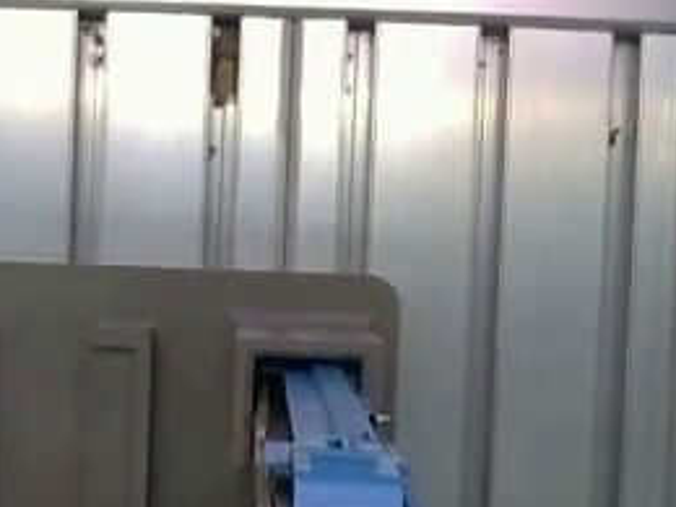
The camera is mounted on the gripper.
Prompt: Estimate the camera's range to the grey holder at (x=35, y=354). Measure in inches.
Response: Roughly 11.6 inches from the viewpoint.

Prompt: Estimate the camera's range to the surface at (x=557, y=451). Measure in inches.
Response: Roughly 12.5 inches from the viewpoint.

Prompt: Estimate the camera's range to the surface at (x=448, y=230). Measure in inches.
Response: Roughly 12.3 inches from the viewpoint.

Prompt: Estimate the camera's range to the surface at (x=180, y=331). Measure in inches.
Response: Roughly 11.7 inches from the viewpoint.

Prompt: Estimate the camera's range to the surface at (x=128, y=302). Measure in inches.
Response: Roughly 11.7 inches from the viewpoint.

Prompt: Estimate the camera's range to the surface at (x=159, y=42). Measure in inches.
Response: Roughly 11.9 inches from the viewpoint.

